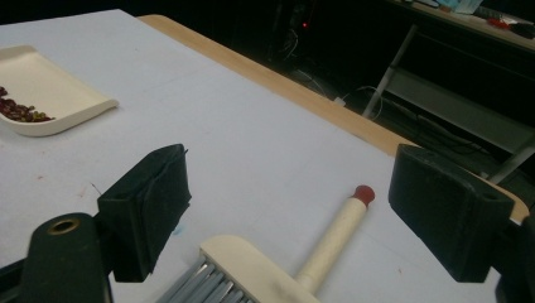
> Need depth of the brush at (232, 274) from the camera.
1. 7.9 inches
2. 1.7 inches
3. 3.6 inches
1. 7.9 inches
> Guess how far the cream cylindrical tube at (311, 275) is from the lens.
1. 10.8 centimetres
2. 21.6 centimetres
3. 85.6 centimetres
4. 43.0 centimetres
2. 21.6 centimetres
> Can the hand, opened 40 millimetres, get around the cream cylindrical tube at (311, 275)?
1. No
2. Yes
2. Yes
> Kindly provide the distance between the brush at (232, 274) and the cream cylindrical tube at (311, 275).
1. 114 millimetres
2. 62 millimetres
2. 62 millimetres
